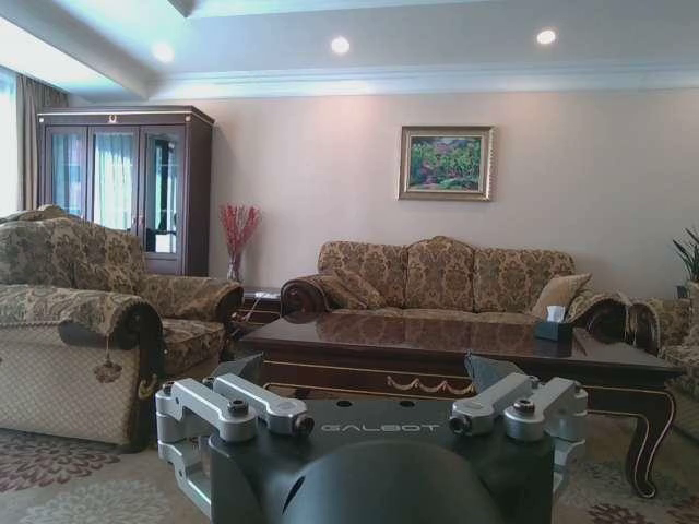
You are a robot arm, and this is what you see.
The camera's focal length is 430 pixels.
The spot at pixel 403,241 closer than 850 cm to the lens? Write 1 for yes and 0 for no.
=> 1
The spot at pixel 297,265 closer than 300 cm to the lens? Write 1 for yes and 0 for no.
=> 0
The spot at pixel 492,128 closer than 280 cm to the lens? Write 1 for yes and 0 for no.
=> 0
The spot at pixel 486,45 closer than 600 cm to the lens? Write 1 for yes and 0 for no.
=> 1
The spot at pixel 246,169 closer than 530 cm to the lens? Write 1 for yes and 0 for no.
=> 1
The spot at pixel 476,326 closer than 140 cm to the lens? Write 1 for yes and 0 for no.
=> 0
